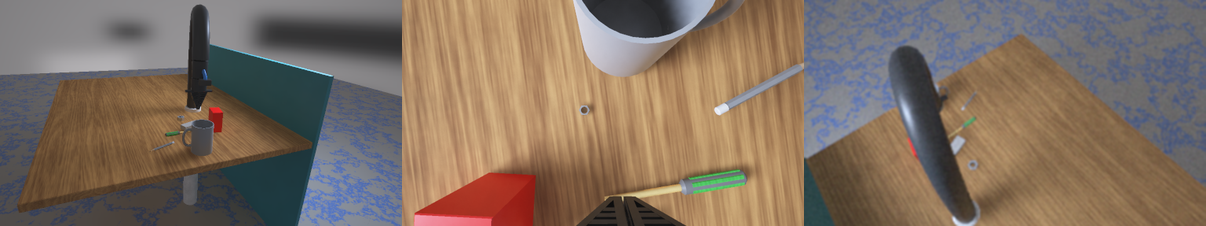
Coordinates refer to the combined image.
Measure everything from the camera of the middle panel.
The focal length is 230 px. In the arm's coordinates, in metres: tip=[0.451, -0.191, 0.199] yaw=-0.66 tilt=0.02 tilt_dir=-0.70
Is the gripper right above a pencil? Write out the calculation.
Pencil: at (758, 89)
Where the gripper would land: (609, 159)
Offset right in the image ≈ 0.151 m
Offset up in the image ≈ 0.073 m
Image right, in the arm's axes = (cos(yaw), sin(yaw)) = (cos(-0.66), sin(-0.66)) = (0.790, -0.613)
Image up, in the arm's axes = (-sin(yaw), cos(yaw)) = (0.613, 0.790)
Move = offset right × image right + offset up × image up = 0.151 × (0.790, -0.613) + 0.073 × (0.613, 0.790) = (0.164, -0.035) m
New position = tip + move = (0.451, -0.191) + (0.164, -0.035) = (0.615, -0.226) m
Length of the move = √(0.164² + (-0.035)²) = 0.168 m
Lined up (within 0.02 m)? 0.168 ≥ 0.02, so no
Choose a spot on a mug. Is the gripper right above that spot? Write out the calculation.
Mug: at (641, 23)
Where the gripper would land: (609, 159)
Offset right in the image ≈ 0.032 m
Offset up in the image ≈ 0.140 m
Image right, in the arm's axes = (cos(yaw), sin(yaw)) = (cos(-0.66), sin(-0.66)) = (0.790, -0.613)
Image up, in the arm's axes = (-sin(yaw), cos(yaw)) = (0.613, 0.790)
Move = offset right × image right + offset up × image up = 0.032 × (0.790, -0.613) + 0.140 × (0.613, 0.790) = (0.111, 0.091) m
New position = tip + move = (0.451, -0.191) + (0.111, 0.091) = (0.562, -0.100) m
Length of the move = √(0.111² + 0.091²) = 0.144 m
Lined up (within 0.02 m)? 0.144 ≥ 0.02, so no
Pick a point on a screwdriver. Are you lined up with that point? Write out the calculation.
Screwdriver: at (695, 184)
Where the gripper would land: (609, 159)
Offset right in the image ≈ 0.084 m
Offset up in the image ≈ -0.021 m
Image right, in the arm's axes = (cos(yaw), sin(yaw)) = (cos(-0.66), sin(-0.66)) = (0.790, -0.613)
Image up, in the arm's axes = (-sin(yaw), cos(yaw)) = (0.613, 0.790)
Move = offset right × image right + offset up × image up = 0.084 × (0.790, -0.613) + (-0.021) × (0.613, 0.790) = (0.053, -0.068) m
New position = tip + move = (0.451, -0.191) + (0.053, -0.068) = (0.504, -0.259) m
Length of the move = √(0.053² + (-0.068)²) = 0.086 m
Lined up (within 0.02 m)? 0.086 ≥ 0.02, so no
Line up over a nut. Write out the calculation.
Nut: at (581, 109)
Where the gripper would land: (609, 159)
Offset right in the image ≈ -0.029 m
Offset up in the image ≈ 0.052 m
Image right, in the arm's axes = (cos(yaw), sin(yaw)) = (cos(-0.66), sin(-0.66)) = (0.790, -0.613)
Image up, in the arm's axes = (-sin(yaw), cos(yaw)) = (0.613, 0.790)
Move = offset right × image right + offset up × image up = -0.029 × (0.790, -0.613) + 0.052 × (0.613, 0.790) = (0.009, 0.059) m
New position = tip + move = (0.451, -0.191) + (0.009, 0.059) = (0.460, -0.132) m
Length of the move = √(0.009² + 0.059²) = 0.060 m
Already lined up (within 0.02 m)? 0.060 ≥ 0.02, so no
